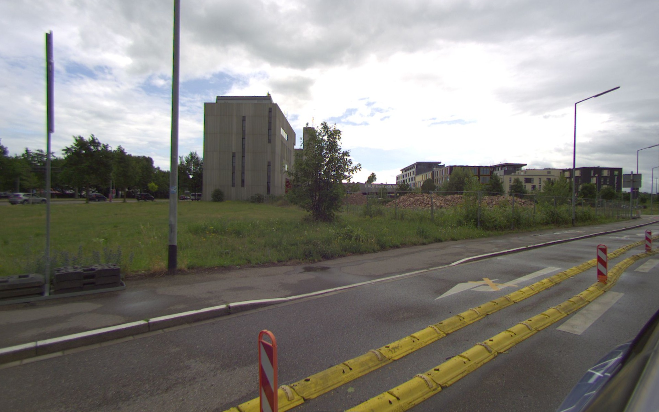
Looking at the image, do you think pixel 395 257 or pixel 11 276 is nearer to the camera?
pixel 11 276

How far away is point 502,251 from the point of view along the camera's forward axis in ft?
34.4

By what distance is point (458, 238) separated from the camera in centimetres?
1317

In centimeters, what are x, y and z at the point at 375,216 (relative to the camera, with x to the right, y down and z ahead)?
(368, 98, 2499)

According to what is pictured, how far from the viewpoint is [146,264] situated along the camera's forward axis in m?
6.52

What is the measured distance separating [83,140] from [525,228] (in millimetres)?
59434

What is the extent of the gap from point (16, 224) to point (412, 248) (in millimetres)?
19026

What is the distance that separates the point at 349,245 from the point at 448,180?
2733 inches

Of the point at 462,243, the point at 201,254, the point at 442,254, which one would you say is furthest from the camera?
the point at 462,243

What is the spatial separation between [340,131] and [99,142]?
5083 centimetres

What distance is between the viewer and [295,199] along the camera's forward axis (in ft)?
57.6

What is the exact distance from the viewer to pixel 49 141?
4765 mm

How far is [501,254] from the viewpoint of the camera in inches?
397

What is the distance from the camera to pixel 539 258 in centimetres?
966

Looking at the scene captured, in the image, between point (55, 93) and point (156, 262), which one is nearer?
point (55, 93)

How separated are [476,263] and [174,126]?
7494 millimetres

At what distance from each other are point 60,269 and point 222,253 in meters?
3.53

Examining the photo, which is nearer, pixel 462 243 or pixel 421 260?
pixel 421 260

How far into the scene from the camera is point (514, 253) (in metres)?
10.4

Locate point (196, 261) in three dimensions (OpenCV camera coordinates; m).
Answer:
(-2.74, 1.21, 7.28)

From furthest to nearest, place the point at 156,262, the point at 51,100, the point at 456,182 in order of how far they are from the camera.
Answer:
the point at 456,182 → the point at 156,262 → the point at 51,100

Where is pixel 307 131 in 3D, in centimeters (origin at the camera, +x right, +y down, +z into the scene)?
(-94, -366, 1841)

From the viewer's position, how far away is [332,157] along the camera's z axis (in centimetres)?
1778
